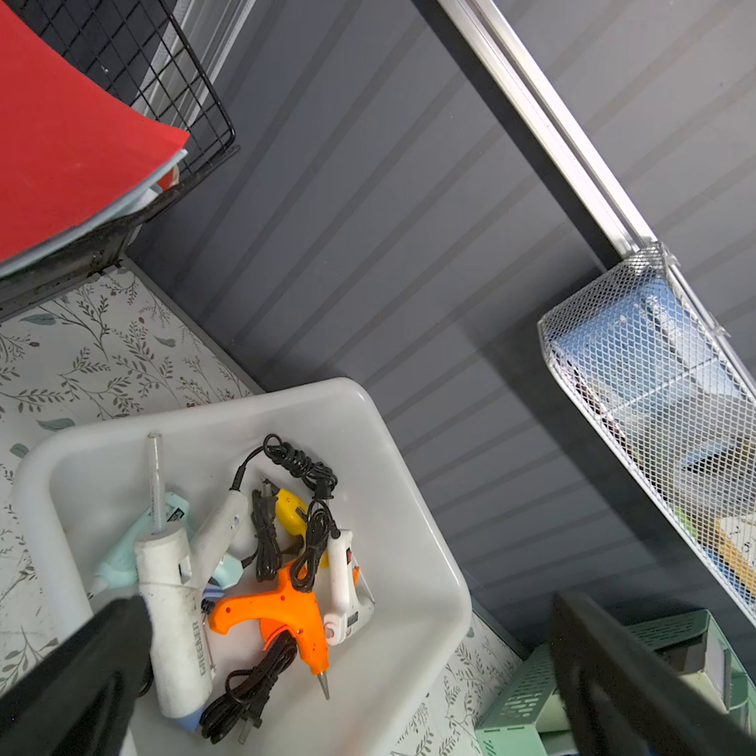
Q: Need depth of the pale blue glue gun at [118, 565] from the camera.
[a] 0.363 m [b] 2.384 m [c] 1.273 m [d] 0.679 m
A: a
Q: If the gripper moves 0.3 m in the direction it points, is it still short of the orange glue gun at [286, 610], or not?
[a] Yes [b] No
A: b
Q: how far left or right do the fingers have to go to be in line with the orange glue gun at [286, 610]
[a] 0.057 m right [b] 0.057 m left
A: b
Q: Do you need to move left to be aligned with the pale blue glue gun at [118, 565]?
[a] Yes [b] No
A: a
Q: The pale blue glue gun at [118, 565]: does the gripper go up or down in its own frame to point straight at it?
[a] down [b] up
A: a
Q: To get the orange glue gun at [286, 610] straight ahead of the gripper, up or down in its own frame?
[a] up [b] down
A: b
